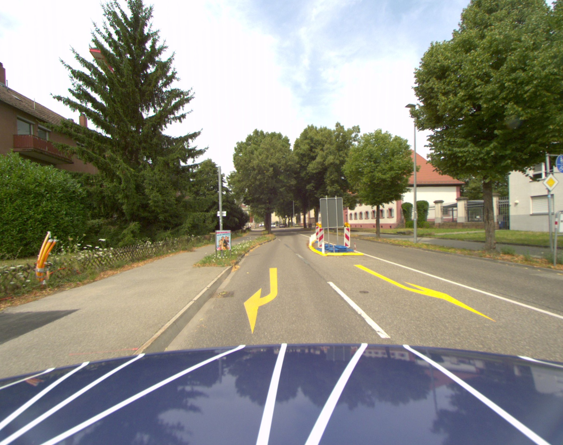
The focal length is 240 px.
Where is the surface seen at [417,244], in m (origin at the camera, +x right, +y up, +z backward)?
(8.49, -1.37, -14.69)

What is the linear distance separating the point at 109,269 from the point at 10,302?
3.05 m

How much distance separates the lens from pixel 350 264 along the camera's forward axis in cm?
939

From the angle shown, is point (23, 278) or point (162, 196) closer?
point (23, 278)

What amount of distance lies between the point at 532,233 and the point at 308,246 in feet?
58.8

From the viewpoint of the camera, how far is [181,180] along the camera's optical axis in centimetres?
1752

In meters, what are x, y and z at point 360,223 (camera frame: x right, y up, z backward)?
(17.78, -0.35, -53.05)

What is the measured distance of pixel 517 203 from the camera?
19970mm

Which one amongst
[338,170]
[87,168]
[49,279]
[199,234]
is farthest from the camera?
[338,170]

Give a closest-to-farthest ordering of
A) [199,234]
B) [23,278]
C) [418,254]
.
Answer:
[23,278] → [418,254] → [199,234]

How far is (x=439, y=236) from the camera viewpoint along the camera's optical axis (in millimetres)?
19279

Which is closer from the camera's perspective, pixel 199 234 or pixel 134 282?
pixel 134 282

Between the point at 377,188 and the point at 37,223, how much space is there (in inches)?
811

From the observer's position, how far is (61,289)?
5968mm

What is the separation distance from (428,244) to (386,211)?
2883cm

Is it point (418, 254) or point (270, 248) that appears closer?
point (418, 254)

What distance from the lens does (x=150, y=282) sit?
21.9 feet

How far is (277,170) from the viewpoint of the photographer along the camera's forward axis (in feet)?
99.6

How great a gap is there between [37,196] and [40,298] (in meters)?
8.63

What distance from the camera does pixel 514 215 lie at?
66.6 ft

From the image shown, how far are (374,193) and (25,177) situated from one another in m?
22.0

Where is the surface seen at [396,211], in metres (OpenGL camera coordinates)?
(18.92, 1.77, -38.63)

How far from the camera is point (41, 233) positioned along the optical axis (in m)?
10.9
